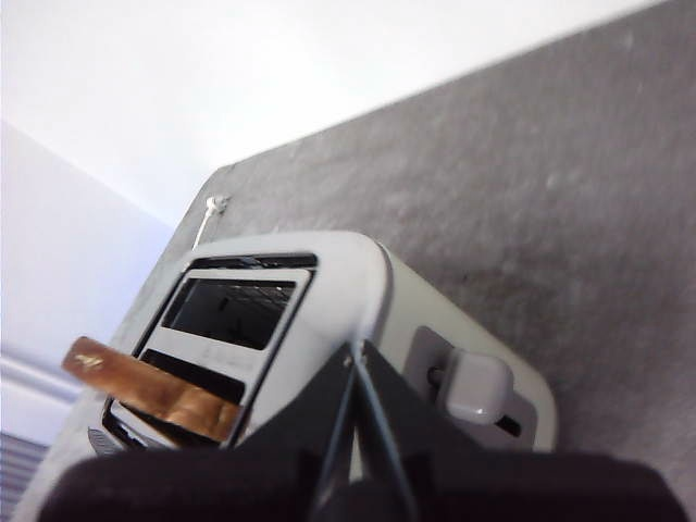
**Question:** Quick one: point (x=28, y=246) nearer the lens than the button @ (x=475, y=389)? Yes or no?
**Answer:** no

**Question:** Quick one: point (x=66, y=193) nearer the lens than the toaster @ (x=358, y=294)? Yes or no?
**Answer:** no

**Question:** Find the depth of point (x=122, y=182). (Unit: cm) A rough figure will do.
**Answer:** 113

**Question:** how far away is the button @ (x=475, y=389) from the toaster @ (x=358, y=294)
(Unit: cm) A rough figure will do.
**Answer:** 6

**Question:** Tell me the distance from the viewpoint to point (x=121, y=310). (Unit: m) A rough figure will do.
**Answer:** 1.07

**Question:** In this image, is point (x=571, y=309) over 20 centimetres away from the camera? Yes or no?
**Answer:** yes

